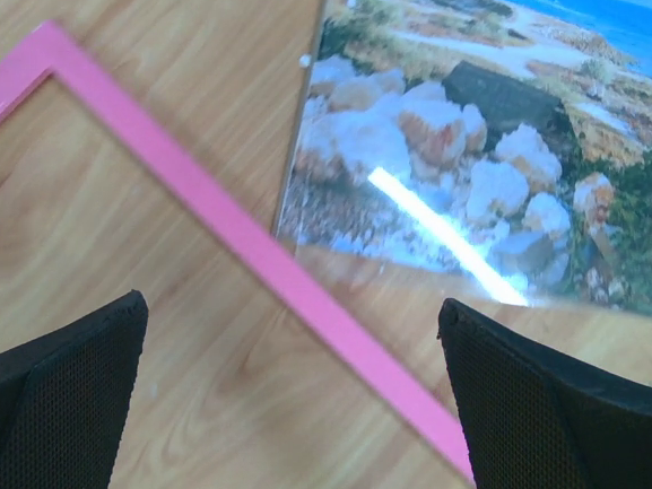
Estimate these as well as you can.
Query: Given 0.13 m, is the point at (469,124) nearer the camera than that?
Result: No.
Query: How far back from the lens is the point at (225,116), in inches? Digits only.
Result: 11.9
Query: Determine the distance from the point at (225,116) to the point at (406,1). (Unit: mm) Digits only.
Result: 136
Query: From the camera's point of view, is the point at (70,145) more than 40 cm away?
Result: No.
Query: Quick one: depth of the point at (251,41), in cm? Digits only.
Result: 30.3
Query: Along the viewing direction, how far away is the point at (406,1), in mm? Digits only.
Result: 312
